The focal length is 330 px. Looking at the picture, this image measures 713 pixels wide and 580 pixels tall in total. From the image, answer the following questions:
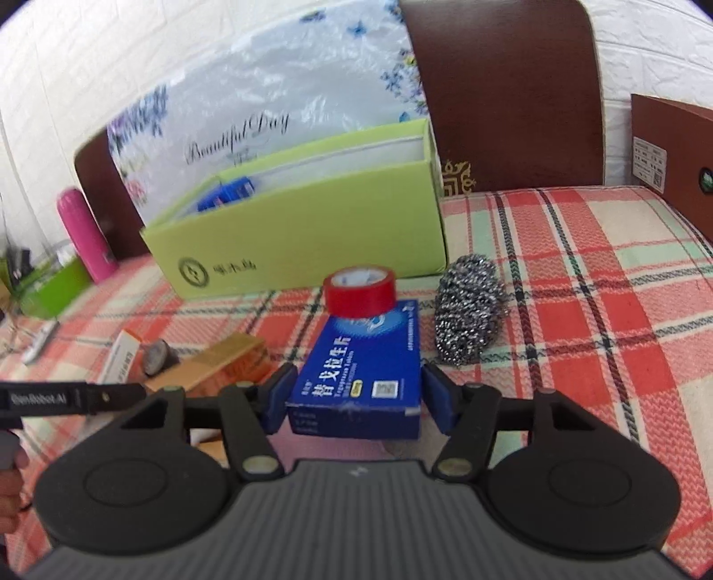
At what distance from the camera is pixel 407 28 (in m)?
0.262

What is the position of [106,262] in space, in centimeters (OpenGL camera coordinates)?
(-48.2, 5.1, -50.4)

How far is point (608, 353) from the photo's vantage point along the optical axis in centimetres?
15.1

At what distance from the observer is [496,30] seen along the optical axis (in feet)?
0.791

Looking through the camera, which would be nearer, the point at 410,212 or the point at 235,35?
the point at 410,212

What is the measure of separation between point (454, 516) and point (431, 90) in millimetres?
361

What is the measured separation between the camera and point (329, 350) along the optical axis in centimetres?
13.9

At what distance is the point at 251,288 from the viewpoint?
0.955 feet

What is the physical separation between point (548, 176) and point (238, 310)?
361 mm

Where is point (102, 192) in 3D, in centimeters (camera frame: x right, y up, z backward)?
(-47.9, 18.2, -46.8)

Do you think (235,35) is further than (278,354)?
Yes

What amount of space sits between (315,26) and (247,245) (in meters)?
0.252

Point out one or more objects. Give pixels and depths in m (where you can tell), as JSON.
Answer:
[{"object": "blue medicine box", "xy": [361, 362], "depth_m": 0.130}, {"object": "red tape roll", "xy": [358, 292], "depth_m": 0.157}, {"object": "dark tape roll", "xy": [156, 354], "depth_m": 0.233}, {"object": "steel scourer", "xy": [469, 312], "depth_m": 0.173}, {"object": "gold box", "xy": [222, 362], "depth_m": 0.181}, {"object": "pink cloth", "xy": [348, 446]}]

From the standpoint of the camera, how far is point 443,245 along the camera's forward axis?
0.751 feet

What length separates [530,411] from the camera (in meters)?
0.078

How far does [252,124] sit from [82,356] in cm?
35.9

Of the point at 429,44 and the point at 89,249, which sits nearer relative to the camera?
the point at 429,44

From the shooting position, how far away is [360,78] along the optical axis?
305 millimetres
